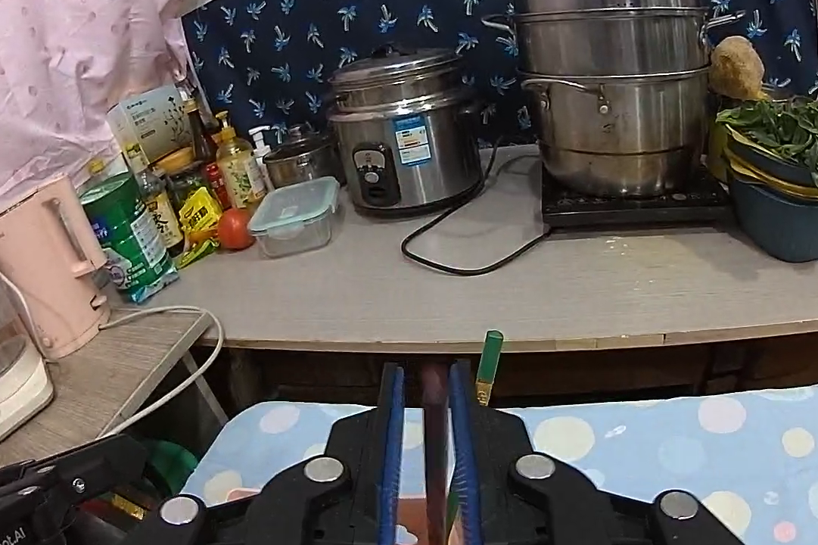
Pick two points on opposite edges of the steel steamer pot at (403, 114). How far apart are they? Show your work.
True span ≈ 23.3 cm
Edge pixels: (340, 149), (476, 112)
Span in the image = √((476 − 340)² + (149 − 112)²) = 141 px
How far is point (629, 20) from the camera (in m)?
0.467
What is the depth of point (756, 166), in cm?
46.0
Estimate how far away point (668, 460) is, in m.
0.333
